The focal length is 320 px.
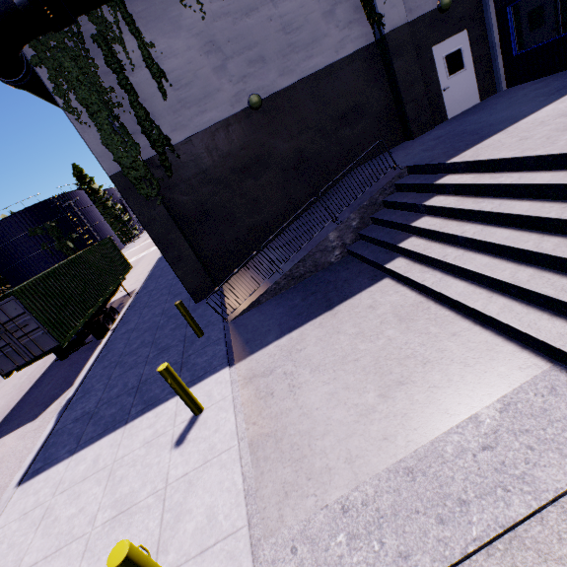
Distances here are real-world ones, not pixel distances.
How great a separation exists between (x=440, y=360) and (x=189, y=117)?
10.2m

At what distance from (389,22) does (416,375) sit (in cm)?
1162

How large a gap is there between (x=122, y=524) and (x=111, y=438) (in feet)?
7.96

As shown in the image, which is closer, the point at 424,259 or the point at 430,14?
the point at 424,259

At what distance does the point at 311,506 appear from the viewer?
3560 mm

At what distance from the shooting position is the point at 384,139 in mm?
12020

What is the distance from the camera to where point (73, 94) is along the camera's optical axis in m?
9.15

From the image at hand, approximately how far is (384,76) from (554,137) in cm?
757

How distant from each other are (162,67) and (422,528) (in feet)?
40.5

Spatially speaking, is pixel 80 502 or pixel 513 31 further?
pixel 513 31

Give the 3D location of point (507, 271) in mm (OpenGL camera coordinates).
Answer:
(3392, 173, -4712)

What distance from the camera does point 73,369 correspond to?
497 inches

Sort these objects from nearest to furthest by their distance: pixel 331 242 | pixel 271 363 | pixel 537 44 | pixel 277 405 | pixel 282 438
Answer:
pixel 282 438
pixel 277 405
pixel 271 363
pixel 331 242
pixel 537 44

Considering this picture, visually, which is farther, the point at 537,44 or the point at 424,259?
the point at 537,44

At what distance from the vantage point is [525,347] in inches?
159

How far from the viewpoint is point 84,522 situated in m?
4.92

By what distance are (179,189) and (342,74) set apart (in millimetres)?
6889

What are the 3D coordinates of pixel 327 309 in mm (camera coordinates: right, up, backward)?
(1015, -593, -7149)

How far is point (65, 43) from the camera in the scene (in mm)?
8784

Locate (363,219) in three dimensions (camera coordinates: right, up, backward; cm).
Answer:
(229, 182, -903)

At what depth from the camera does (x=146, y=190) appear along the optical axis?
10136 mm

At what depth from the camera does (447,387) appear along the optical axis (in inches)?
160

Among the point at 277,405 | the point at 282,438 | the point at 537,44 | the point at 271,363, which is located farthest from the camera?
the point at 537,44
